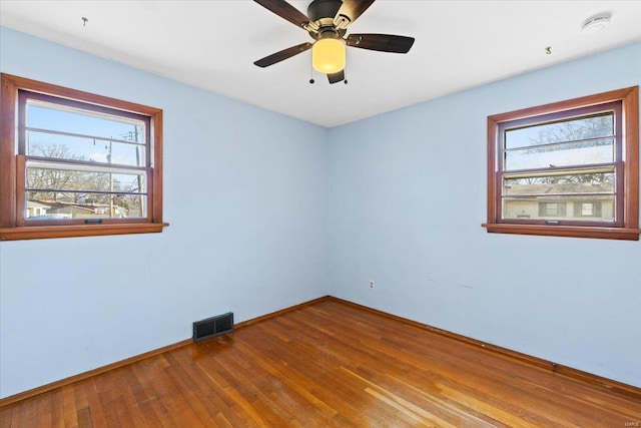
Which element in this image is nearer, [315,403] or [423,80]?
[315,403]

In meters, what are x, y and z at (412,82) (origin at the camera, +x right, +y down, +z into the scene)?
(0.90, -1.29, 2.76)

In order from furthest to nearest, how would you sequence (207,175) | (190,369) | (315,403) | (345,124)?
(345,124), (207,175), (190,369), (315,403)

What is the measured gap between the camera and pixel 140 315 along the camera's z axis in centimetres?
254

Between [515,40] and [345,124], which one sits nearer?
[515,40]

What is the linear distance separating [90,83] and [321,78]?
1943 mm

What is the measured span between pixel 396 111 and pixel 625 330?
2906 millimetres

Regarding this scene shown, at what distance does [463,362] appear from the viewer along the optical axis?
2.51 m

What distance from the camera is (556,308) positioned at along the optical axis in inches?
94.8

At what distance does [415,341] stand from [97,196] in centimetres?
330

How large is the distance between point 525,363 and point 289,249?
274cm

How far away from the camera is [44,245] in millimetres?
2111

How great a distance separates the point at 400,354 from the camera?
2646 mm

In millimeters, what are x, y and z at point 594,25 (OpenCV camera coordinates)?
(1809, -1244, 1849)

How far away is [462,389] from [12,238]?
3.45m

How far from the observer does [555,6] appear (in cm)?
173

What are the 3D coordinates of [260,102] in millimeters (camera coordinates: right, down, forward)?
(-707, -1320, 3322)

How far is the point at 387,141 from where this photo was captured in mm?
3592

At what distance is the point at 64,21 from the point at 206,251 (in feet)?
6.86

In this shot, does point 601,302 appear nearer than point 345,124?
Yes

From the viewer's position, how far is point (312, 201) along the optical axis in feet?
13.5

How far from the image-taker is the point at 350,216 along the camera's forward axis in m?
4.03

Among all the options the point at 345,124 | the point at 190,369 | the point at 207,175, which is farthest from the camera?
the point at 345,124
